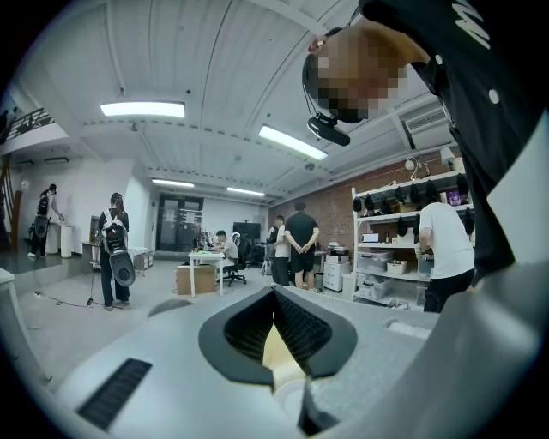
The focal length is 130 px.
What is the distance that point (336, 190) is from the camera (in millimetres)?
3116

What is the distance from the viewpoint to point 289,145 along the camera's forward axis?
71.72 inches

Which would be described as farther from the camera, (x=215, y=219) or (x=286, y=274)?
(x=215, y=219)

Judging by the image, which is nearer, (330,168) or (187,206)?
(330,168)

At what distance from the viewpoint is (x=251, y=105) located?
145.9 centimetres

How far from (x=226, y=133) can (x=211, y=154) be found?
0.87 metres

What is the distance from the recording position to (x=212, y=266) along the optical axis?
2255 mm

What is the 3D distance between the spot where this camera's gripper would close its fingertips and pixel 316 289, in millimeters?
2959

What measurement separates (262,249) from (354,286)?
3.76 m

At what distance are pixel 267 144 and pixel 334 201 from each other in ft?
7.09

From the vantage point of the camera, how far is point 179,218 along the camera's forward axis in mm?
4519

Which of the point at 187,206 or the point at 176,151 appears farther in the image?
the point at 187,206

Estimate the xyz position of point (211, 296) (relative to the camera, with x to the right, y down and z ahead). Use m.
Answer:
(-1.112, 1.369, 2.013)

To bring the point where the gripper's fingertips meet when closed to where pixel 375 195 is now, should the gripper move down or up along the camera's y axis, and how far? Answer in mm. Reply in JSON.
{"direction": "up", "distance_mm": 473}

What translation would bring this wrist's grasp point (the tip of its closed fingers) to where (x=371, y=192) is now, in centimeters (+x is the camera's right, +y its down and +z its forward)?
(156.5, -50.6, 166.0)

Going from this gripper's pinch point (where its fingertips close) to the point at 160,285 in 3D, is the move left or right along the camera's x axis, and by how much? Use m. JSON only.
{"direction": "left", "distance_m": 2.315}

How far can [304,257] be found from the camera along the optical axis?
2132 millimetres

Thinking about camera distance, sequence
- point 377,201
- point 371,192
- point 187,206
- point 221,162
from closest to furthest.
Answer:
point 371,192, point 377,201, point 221,162, point 187,206

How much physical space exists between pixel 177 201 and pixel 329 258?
5658 mm

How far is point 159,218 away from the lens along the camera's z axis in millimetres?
4167

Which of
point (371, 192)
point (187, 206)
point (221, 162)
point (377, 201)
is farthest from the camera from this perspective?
point (187, 206)

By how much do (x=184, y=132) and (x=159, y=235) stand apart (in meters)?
4.37

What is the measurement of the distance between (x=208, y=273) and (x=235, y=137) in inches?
102.46

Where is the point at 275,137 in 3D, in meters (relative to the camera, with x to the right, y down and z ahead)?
(0.037, -1.186, 1.662)

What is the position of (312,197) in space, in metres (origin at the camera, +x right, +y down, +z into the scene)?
(1.226, -0.713, 3.887)

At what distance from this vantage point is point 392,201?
1.84 metres

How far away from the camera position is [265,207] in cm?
594.2
